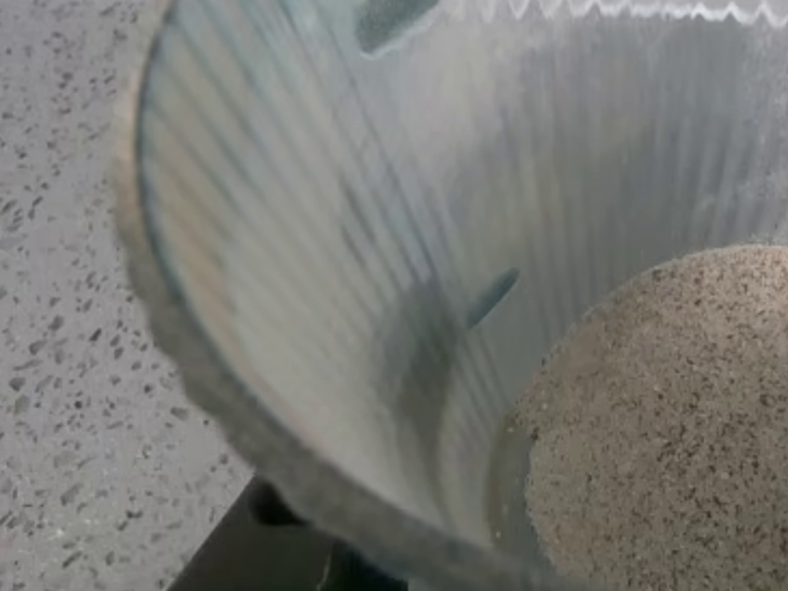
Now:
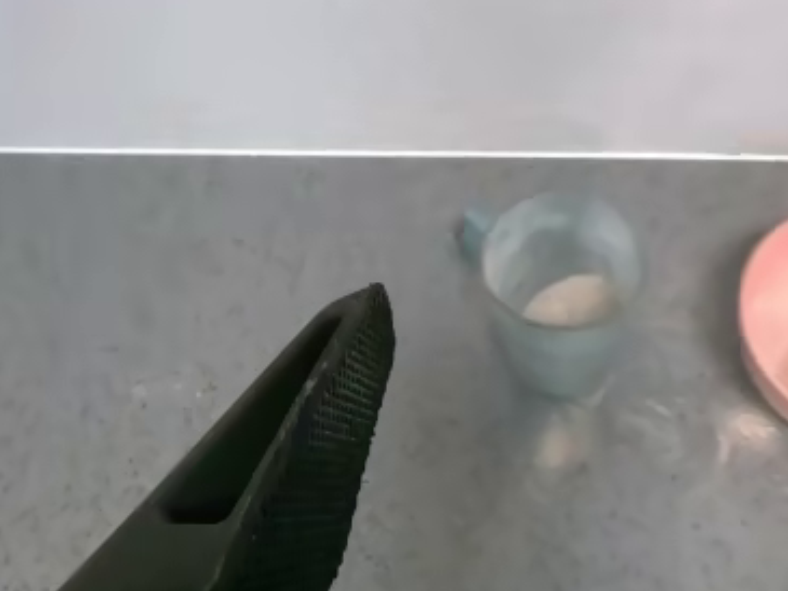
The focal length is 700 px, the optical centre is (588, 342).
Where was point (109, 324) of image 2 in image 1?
out of view
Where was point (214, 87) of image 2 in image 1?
out of view
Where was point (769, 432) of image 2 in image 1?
out of view
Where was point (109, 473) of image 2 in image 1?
out of view
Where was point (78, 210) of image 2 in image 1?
out of view
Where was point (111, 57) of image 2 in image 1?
out of view
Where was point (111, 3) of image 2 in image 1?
out of view
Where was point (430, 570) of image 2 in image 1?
out of view
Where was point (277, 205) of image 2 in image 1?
[30, 85]
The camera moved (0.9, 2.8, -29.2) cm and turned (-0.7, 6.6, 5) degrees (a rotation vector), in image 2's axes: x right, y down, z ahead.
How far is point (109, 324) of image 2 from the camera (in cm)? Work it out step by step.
Match in image 1: out of view, so can't triangulate
Depth ≈ 44.4 cm
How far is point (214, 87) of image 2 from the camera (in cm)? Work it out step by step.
Match in image 1: out of view, so can't triangulate
Depth ≈ 46.3 cm
